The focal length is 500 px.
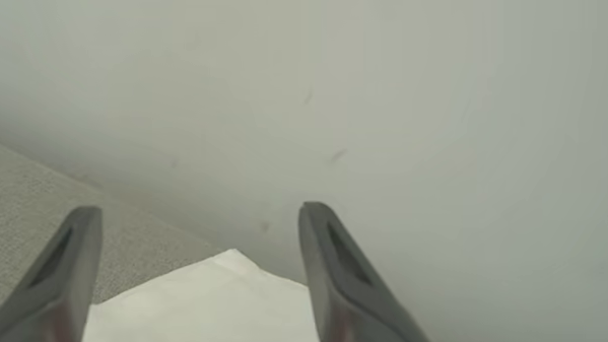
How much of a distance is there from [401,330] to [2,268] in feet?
0.62

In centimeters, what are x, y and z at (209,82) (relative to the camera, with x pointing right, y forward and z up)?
(-7.0, 36.3, 6.5)

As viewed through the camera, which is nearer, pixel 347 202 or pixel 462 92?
pixel 462 92

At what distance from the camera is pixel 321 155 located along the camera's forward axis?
1.206 feet

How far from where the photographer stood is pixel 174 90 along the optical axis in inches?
14.74

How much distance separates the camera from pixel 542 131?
0.32 m

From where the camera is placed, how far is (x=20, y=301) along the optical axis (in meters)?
0.07

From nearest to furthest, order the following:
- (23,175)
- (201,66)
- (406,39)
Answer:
(23,175) → (406,39) → (201,66)

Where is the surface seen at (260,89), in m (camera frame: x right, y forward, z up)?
(-0.032, 0.354, 0.057)

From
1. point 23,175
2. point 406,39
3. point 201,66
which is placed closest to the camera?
point 23,175

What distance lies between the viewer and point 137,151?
0.42m

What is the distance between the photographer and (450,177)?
34.9cm

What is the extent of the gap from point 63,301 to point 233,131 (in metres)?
0.30

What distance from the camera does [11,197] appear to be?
0.24 m

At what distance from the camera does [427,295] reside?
0.40 metres

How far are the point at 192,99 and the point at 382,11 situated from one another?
0.15 metres

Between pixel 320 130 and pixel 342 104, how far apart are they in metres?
0.03

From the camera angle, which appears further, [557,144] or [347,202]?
[347,202]

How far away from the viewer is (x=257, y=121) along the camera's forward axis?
36.8cm

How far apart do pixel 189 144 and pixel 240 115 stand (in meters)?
0.06

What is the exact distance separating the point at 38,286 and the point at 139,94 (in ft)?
1.08

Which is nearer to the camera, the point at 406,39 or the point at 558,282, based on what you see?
the point at 406,39

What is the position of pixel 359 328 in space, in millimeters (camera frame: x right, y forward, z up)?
(9, 81, -26)
